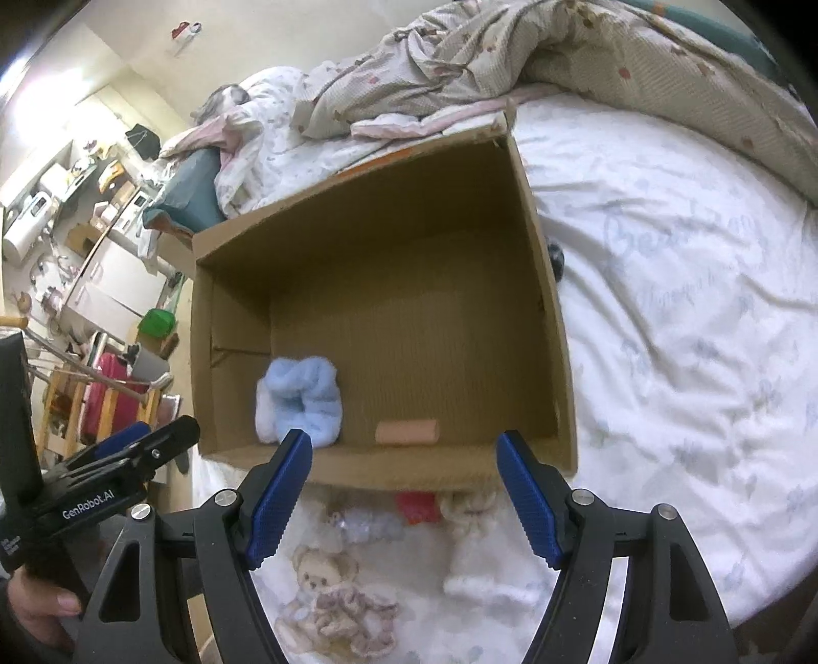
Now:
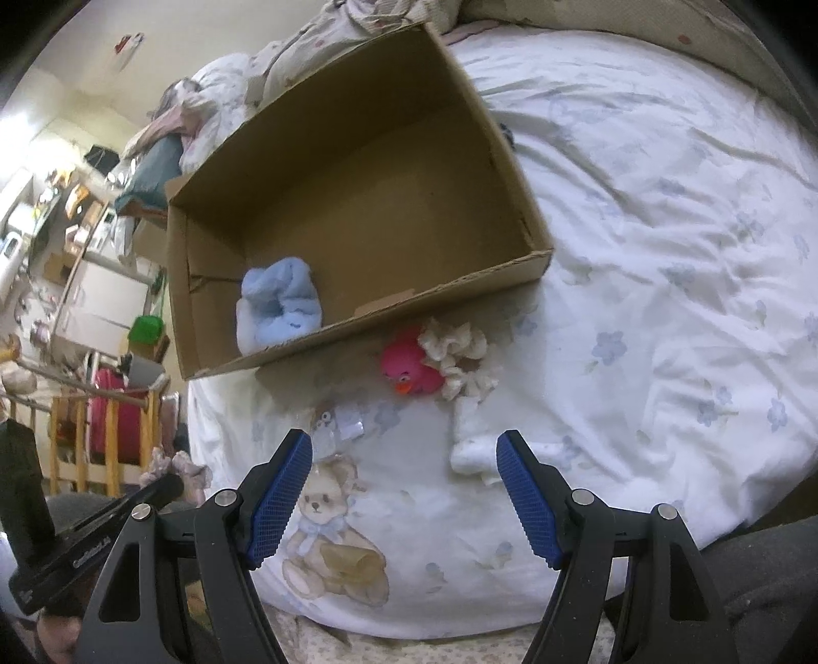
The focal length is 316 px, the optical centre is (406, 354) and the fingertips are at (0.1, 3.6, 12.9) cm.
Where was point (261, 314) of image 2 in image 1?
[282, 403]
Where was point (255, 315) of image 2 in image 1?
[276, 402]
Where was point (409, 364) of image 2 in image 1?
[422, 507]
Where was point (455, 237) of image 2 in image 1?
[486, 379]
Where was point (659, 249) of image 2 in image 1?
[677, 419]
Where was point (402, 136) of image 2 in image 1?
[452, 244]
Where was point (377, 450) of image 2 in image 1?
[380, 558]
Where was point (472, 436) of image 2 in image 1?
[466, 575]
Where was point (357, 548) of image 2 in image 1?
[349, 627]
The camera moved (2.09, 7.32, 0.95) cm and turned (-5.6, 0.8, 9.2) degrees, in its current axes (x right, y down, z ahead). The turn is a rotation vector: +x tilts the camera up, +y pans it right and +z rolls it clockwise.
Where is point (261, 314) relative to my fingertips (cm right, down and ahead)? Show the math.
In image 1: (282, 403)
Lens distortion: too large to triangulate
Estimated depth: about 26.6 cm
Right of the camera: about -13.3 cm
Down from the camera: about -3.7 cm
From the fingertips = (right, down, depth) - fingertips = (-13.3, -3.7, 26.6) - (0.1, 3.6, 12.9) = (-13.4, -7.3, 13.7) cm
Between the fingers? no
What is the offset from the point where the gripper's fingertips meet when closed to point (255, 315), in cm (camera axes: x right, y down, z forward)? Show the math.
In image 1: (276, 402)
Lens distortion: too large to triangulate
Estimated depth: about 26.8 cm
Right of the camera: about -14.0 cm
Down from the camera: about -3.6 cm
From the fingertips = (right, down, depth) - fingertips = (-14.0, -3.6, 26.8) - (0.1, 3.6, 12.9) = (-14.1, -7.2, 13.9) cm
Between the fingers? no
